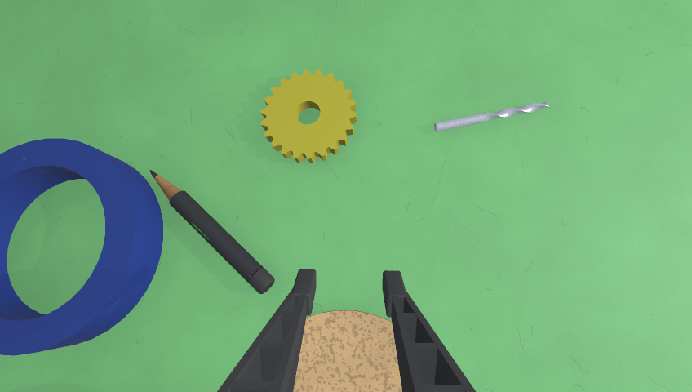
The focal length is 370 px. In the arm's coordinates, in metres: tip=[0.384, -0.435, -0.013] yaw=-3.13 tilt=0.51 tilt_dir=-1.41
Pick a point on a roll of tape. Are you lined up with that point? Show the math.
Roll of tape: pixel (118, 256)
Going straight down, the gripper lands at: (359, 280)
Offset right in the image ≈ -0.113 m
Offset up in the image ≈ 0.009 m
Image right, in the arm's axes = (cos(yaw), sin(yaw)) = (cos(-3.13), sin(-3.13)) = (-1.000, -0.012)
Image up, in the arm's axes = (-sin(yaw), cos(yaw)) = (0.012, -1.000)
Move = offset right × image right + offset up × image up = -0.113 × (-1.000, -0.012) + 0.009 × (0.012, -1.000) = (0.113, -0.008) m
New position = tip + move = (0.384, -0.435) + (0.113, -0.008) = (0.497, -0.443) m
Distance to move = √(0.113² + (-0.008)²) = 0.113 m
Lined up (within 0.02 m)? 0.113 ≥ 0.02, so no
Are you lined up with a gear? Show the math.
Gear: pixel (316, 132)
Going straight down, the gripper lands at: (359, 280)
Offset right in the image ≈ -0.023 m
Offset up in the image ≈ 0.077 m
Image right, in the arm's axes = (cos(yaw), sin(yaw)) = (cos(-3.13), sin(-3.13)) = (-1.000, -0.012)
Image up, in the arm's axes = (-sin(yaw), cos(yaw)) = (0.012, -1.000)
Move = offset right × image right + offset up × image up = -0.023 × (-1.000, -0.012) + 0.077 × (0.012, -1.000) = (0.024, -0.077) m
New position = tip + move = (0.384, -0.435) + (0.024, -0.077) = (0.408, -0.512) m
Distance to move = √(0.024² + (-0.077)²) = 0.081 m
Lined up (within 0.02 m)? 0.081 ≥ 0.02, so no
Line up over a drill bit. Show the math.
Drill bit: pixel (487, 117)
Going straight down, the gripper lands at: (359, 280)
Offset right in the image ≈ 0.067 m
Offset up in the image ≈ 0.085 m
Image right, in the arm's axes = (cos(yaw), sin(yaw)) = (cos(-3.13), sin(-3.13)) = (-1.000, -0.012)
Image up, in the arm's axes = (-sin(yaw), cos(yaw)) = (0.012, -1.000)
Move = offset right × image right + offset up × image up = 0.067 × (-1.000, -0.012) + 0.085 × (0.012, -1.000) = (-0.066, -0.086) m
New position = tip + move = (0.384, -0.435) + (-0.066, -0.086) = (0.318, -0.521) m
Distance to move = √((-0.066)² + (-0.086)²) = 0.108 m
Lined up before the move (within 0.02 m)? 0.108 ≥ 0.02, so no
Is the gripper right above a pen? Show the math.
Pen: pixel (216, 236)
Going straight down, the gripper lands at: (359, 280)
Offset right in the image ≈ -0.073 m
Offset up in the image ≈ 0.021 m
Image right, in the arm's axes = (cos(yaw), sin(yaw)) = (cos(-3.13), sin(-3.13)) = (-1.000, -0.012)
Image up, in the arm's axes = (-sin(yaw), cos(yaw)) = (0.012, -1.000)
Move = offset right × image right + offset up × image up = -0.073 × (-1.000, -0.012) + 0.021 × (0.012, -1.000) = (0.073, -0.020) m
New position = tip + move = (0.384, -0.435) + (0.073, -0.020) = (0.457, -0.455) m
Distance to move = √(0.073² + (-0.020)²) = 0.076 m
Lined up (within 0.02 m)? 0.076 ≥ 0.02, so no
